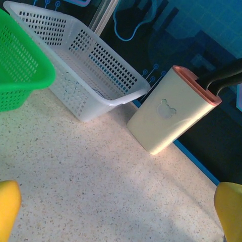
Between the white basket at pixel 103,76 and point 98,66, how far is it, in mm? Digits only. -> 36
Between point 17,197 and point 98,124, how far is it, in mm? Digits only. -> 397
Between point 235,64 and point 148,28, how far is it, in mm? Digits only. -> 332
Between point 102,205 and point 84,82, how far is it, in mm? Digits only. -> 225
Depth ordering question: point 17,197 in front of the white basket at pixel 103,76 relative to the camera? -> yes
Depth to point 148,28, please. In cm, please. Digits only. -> 65.6
